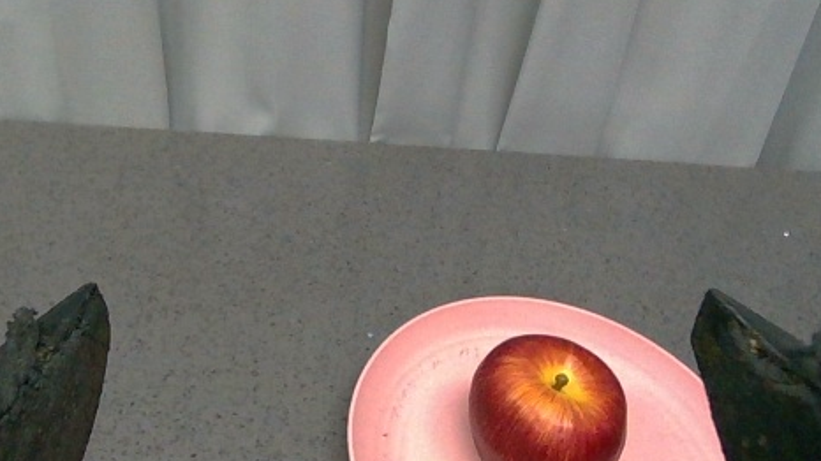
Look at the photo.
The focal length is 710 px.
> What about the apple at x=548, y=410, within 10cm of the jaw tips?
no
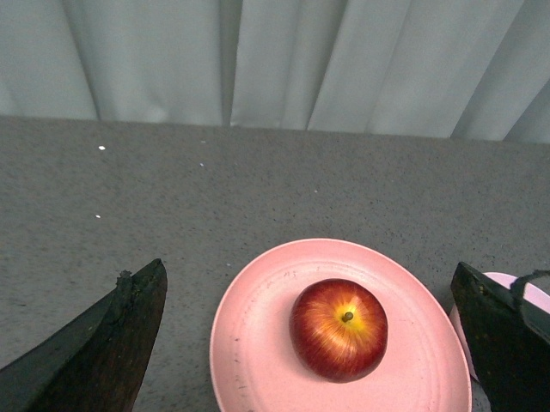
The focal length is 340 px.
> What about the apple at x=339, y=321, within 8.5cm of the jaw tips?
no
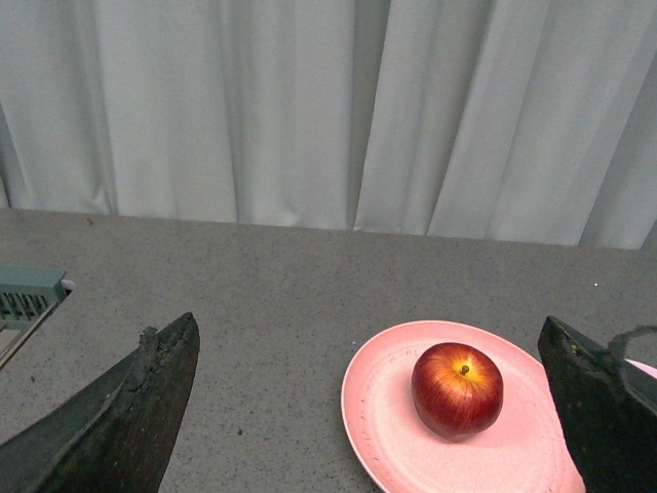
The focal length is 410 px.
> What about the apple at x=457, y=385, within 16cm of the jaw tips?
no
